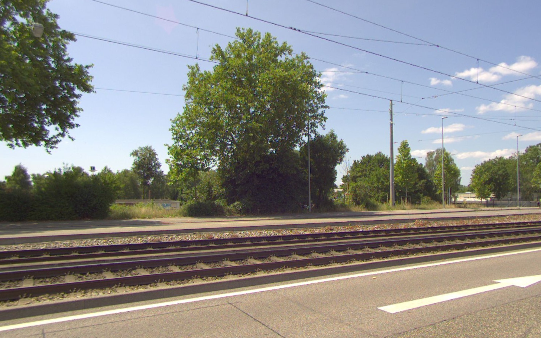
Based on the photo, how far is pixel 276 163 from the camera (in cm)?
3054

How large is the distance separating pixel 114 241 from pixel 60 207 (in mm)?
13597

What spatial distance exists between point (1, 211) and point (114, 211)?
630 cm

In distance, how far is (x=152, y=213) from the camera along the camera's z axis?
2506 centimetres

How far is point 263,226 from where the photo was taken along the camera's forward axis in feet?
47.8

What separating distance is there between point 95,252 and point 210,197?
2650cm

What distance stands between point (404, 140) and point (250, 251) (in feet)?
138

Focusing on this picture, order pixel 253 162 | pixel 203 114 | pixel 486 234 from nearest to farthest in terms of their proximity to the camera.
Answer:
1. pixel 486 234
2. pixel 203 114
3. pixel 253 162

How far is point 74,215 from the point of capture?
22.2m

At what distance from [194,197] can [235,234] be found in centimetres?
1541

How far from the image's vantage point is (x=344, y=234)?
1303cm

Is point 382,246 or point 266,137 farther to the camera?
point 266,137

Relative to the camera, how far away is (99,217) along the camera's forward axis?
2221 centimetres

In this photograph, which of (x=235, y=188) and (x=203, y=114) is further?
(x=235, y=188)

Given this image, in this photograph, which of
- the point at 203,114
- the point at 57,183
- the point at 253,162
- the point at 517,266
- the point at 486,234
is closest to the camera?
the point at 517,266

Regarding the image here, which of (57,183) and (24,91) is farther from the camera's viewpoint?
(57,183)

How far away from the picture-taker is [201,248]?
916 cm

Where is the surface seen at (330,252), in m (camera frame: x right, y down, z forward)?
(1.62, 2.19, 9.92)

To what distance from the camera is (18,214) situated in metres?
20.3

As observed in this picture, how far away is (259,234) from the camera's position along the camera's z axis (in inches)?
504

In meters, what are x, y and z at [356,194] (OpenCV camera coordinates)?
(9.02, 2.56, 39.00)

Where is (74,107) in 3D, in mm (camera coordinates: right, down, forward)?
(-13320, -4011, 24472)

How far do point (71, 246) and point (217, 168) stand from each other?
2430cm
